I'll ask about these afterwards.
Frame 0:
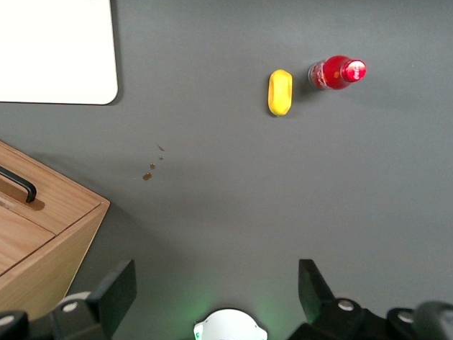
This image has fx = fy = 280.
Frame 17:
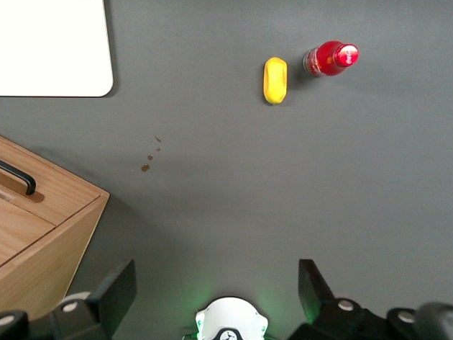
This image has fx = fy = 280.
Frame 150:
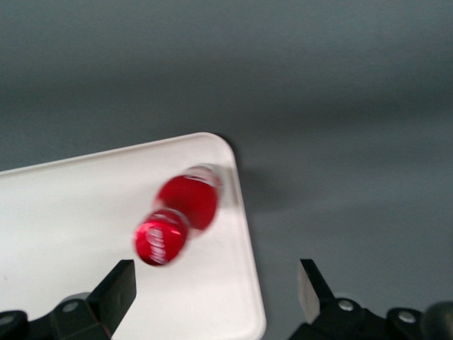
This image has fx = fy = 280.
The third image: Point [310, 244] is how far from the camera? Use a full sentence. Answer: Measured from the camera, point [310, 244] is 13.2 inches away.
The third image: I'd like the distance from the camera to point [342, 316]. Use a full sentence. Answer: Along the camera's viewing axis, point [342, 316] is 3.5 inches out.
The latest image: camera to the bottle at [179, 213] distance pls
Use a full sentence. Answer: The camera's distance to the bottle at [179, 213] comes out to 7.4 inches.
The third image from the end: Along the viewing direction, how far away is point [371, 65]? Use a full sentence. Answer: The photo places point [371, 65] at a depth of 20.3 inches.
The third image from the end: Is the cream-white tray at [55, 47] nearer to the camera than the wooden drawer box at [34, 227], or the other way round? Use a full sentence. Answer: Of the cream-white tray at [55, 47] and the wooden drawer box at [34, 227], the one nearer the lens is the wooden drawer box.
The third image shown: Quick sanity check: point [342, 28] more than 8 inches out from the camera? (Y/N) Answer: Y
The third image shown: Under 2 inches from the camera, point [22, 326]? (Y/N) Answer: N
